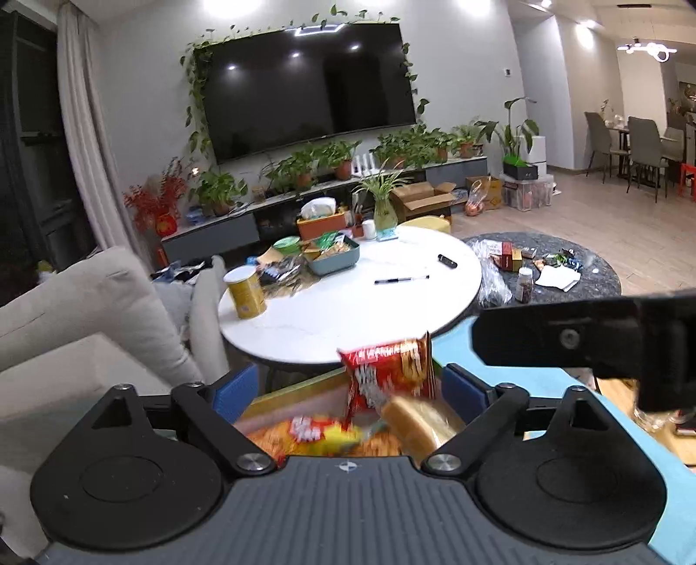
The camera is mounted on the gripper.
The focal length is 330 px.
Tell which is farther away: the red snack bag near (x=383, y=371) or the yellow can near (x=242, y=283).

the yellow can

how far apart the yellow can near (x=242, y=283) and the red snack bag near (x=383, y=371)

21.8 in

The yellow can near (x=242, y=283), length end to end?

5.3 in

